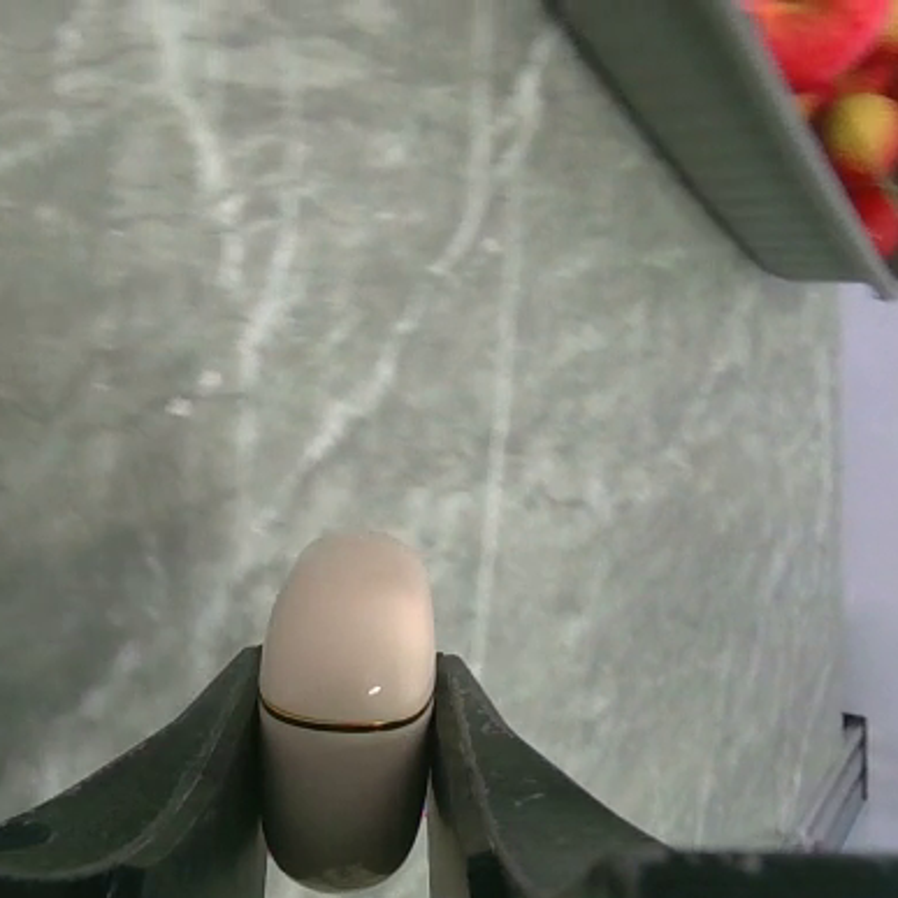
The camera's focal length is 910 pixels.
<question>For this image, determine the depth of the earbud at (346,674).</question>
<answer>Approximately 11 centimeters.</answer>
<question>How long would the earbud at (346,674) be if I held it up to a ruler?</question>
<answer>My estimate is 5 centimeters.</answer>
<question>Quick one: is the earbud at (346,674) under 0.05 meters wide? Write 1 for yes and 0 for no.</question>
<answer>1</answer>
